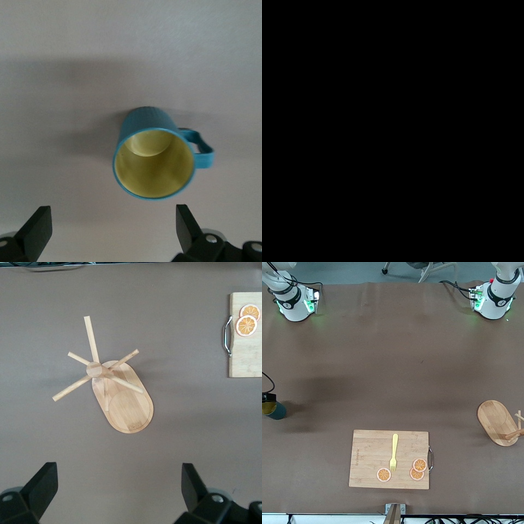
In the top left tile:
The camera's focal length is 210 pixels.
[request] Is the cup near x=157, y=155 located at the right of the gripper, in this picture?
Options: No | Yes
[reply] Yes
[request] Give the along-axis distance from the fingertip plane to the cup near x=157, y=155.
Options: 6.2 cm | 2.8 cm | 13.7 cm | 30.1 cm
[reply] 13.7 cm
